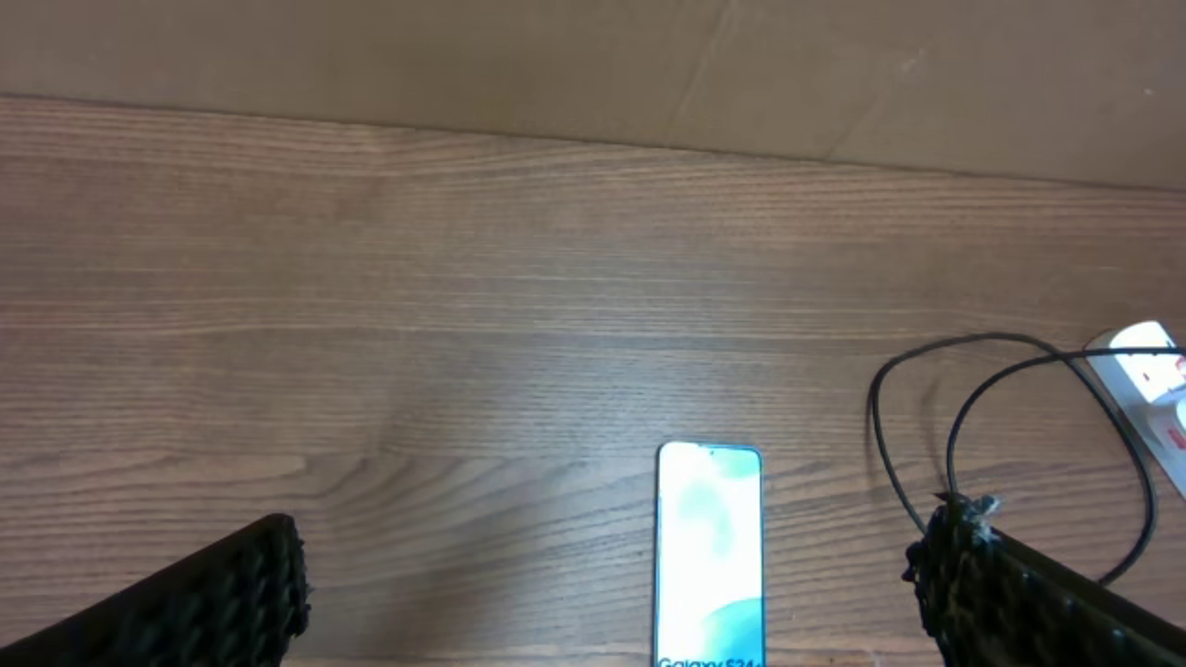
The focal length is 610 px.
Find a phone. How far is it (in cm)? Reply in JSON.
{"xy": [710, 601], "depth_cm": 40.4}
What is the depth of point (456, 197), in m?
0.463
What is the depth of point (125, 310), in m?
0.405
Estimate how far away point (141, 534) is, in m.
0.372
